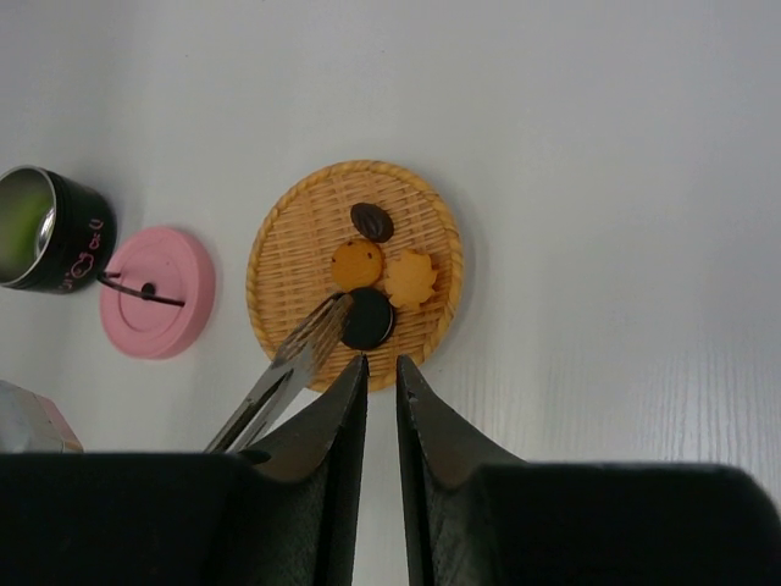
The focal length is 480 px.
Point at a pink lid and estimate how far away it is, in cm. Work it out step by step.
Location: (164, 263)
Edge pixels: (146, 357), (169, 229)
Size in pixels = √((169 - 146)² + (357 - 229)²) = 130 px
True size ≈ 11.7 cm
Distance = focal length × true size / size in pixels = 480 × 11.7 / 130 = 43.2 cm
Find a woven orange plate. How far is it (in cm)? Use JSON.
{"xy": [288, 271], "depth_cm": 38.7}
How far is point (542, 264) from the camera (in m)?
0.327
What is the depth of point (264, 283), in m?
0.388
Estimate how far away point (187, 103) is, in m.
0.477
